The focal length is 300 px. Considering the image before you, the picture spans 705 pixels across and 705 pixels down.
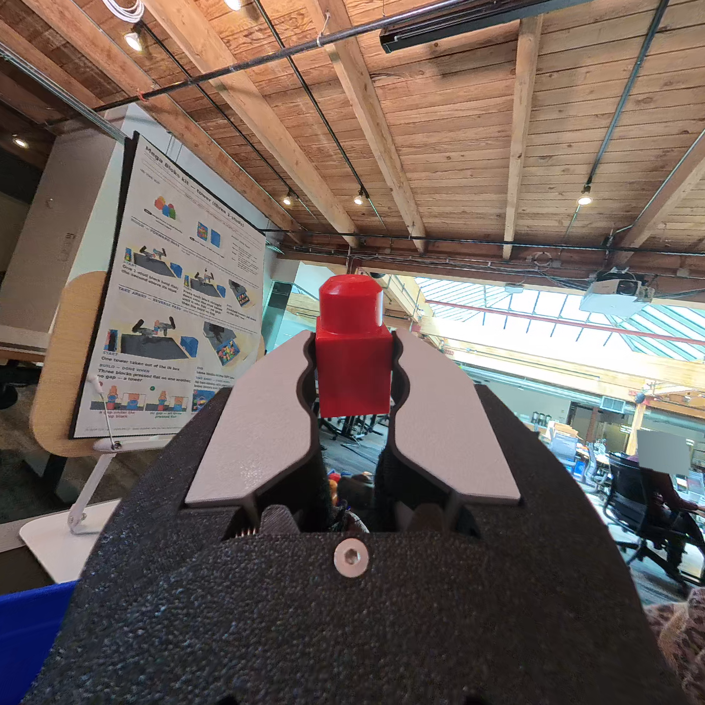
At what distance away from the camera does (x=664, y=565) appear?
8.805 ft

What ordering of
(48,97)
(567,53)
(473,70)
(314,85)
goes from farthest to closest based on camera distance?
(48,97)
(314,85)
(473,70)
(567,53)

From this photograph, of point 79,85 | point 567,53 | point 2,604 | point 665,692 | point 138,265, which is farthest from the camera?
point 79,85

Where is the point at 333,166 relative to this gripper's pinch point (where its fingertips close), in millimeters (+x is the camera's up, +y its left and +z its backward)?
(2354, 246, -3622)

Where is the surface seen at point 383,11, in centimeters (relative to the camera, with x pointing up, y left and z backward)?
(232.6, -20.9, -201.8)

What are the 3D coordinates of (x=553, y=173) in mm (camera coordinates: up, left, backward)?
(1754, -1971, -2905)

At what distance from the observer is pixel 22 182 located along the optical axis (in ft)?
15.14

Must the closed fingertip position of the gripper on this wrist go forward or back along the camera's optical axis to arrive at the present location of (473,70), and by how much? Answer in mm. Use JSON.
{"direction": "forward", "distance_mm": 2070}

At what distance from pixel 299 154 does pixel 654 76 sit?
3.18 m

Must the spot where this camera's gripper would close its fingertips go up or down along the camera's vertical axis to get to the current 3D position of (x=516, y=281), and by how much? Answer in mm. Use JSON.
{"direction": "up", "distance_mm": 1002}

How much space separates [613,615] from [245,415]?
0.273ft

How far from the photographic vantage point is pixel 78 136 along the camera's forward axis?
13.546ft

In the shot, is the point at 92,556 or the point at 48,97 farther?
the point at 48,97

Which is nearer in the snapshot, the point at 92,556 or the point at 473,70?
the point at 92,556

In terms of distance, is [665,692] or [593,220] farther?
[593,220]

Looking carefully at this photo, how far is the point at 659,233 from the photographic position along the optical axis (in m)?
3.27

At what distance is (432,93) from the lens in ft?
8.09

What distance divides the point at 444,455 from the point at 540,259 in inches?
195.24

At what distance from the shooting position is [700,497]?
3.15 meters

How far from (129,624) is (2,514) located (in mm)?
2095

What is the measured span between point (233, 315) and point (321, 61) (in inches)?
120.20

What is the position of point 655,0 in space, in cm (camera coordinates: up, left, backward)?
(192.2, -165.5, -161.7)

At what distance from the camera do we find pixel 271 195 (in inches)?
192.98

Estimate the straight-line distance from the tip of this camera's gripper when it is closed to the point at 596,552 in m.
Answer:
0.11

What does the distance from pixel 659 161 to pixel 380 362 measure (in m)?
3.87

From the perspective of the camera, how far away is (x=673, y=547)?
106.37 inches

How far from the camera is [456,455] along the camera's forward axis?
0.07m
